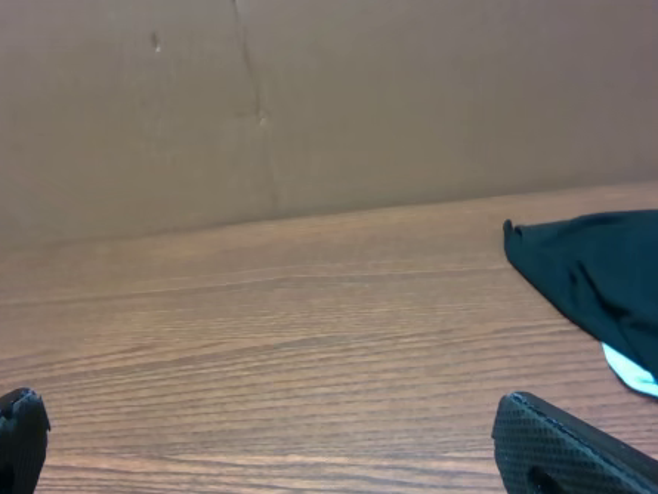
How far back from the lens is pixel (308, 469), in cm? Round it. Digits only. 30
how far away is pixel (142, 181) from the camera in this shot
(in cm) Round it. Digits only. 62
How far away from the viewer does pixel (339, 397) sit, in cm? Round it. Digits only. 35
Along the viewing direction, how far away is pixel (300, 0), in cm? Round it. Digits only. 52
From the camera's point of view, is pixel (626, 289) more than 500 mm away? No.
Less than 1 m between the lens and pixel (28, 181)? Yes.
